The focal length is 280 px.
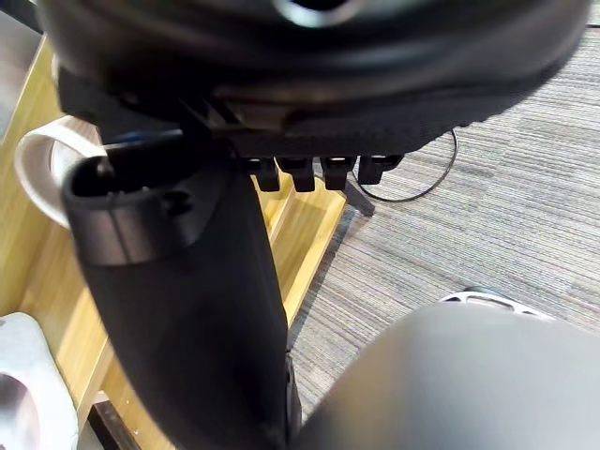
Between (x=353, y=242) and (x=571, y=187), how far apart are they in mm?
388

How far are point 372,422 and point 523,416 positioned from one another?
0.035 metres

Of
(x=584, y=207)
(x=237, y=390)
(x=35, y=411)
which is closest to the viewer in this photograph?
(x=237, y=390)

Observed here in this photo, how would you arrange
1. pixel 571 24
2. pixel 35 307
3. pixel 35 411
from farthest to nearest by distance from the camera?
pixel 35 307, pixel 35 411, pixel 571 24

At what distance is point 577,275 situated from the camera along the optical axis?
0.441 m

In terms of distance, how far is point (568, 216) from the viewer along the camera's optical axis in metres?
0.460

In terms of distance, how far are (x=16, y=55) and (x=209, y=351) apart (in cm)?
42.9

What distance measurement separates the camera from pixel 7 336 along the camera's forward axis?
30.6 cm

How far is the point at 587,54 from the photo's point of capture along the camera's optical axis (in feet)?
1.582

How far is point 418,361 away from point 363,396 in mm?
21

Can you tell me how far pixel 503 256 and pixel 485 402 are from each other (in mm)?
521

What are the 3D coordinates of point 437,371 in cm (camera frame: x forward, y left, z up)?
(7.8, -3.6, -3.9)

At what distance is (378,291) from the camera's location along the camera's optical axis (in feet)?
1.916

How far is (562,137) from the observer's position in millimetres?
482

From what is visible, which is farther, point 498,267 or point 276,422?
point 498,267

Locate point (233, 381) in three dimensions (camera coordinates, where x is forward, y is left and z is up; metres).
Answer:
(0.061, 0.015, -0.033)

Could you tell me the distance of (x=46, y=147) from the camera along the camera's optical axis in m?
0.245

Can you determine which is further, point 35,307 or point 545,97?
point 545,97

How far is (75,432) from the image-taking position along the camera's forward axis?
0.863 ft

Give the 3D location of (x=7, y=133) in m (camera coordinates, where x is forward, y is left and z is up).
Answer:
(0.298, 0.325, 0.105)

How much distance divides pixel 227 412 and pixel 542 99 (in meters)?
0.688

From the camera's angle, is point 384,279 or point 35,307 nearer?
point 35,307

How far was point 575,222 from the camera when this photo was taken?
45.4 centimetres
